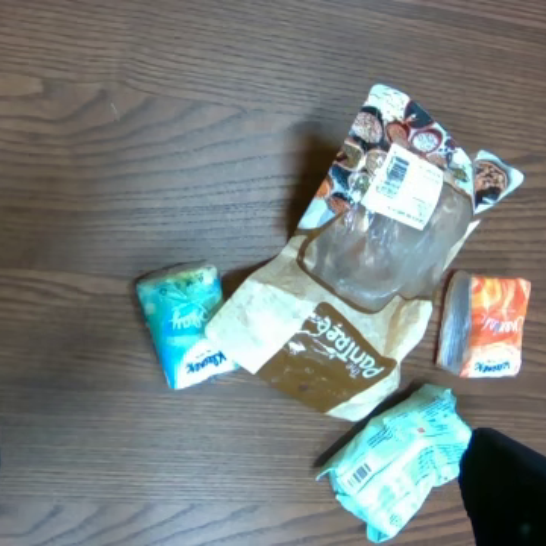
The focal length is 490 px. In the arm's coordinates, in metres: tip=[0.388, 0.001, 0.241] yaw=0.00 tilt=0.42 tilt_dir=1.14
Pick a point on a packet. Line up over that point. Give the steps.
Packet: pixel (399, 460)
Where the gripper would land: (157, 302)
Error right in the image ≈ 0.177 m
Error up in the image ≈ -0.119 m
Image right, in the arm's axes = (cos(yaw), sin(yaw)) = (cos(0.00), sin(0.00)) = (1.000, 0.000)
Image up, in the arm's axes = (-sin(yaw), cos(yaw)) = (0.000, 1.000)
Move = error right * image right + error up * image up = 0.177 * (1.000, 0.000) + (-0.119) * (0.000, 1.000) = (0.177, -0.119) m
Target = tip + move = (0.388, 0.001) + (0.177, -0.119) = (0.565, -0.118) m
Distance to move = sqrt(0.177^2 + (-0.119)^2) = 0.213 m
Lined up already (within 0.02 m)? 0.213 >= 0.02, so no
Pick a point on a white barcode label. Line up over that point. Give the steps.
White barcode label: pixel (407, 182)
Where the gripper would land: (157, 302)
Error right in the image ≈ 0.146 m
Error up in the image ≈ 0.076 m
Image right, in the arm's axes = (cos(yaw), sin(yaw)) = (cos(0.00), sin(0.00)) = (1.000, 0.000)
Image up, in the arm's axes = (-sin(yaw), cos(yaw)) = (0.000, 1.000)
Move = error right * image right + error up * image up = 0.146 * (1.000, 0.000) + 0.076 * (0.000, 1.000) = (0.146, 0.076) m
Target = tip + move = (0.388, 0.001) + (0.146, 0.076) = (0.534, 0.077) m
Distance to move = sqrt(0.146^2 + 0.076^2) = 0.165 m
Lined up already (within 0.02 m)? 0.165 >= 0.02, so no
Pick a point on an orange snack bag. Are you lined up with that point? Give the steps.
Orange snack bag: pixel (484, 313)
Where the gripper would land: (157, 302)
Error right in the image ≈ 0.232 m
Error up in the image ≈ -0.010 m
Image right, in the arm's axes = (cos(yaw), sin(yaw)) = (cos(0.00), sin(0.00)) = (1.000, 0.000)
Image up, in the arm's axes = (-sin(yaw), cos(yaw)) = (0.000, 1.000)
Move = error right * image right + error up * image up = 0.232 * (1.000, 0.000) + (-0.010) * (0.000, 1.000) = (0.232, -0.010) m
Target = tip + move = (0.388, 0.001) + (0.232, -0.010) = (0.620, -0.009) m
Distance to move = sqrt(0.232^2 + (-0.010)^2) = 0.232 m
Lined up (within 0.02 m)? 0.232 >= 0.02, so no
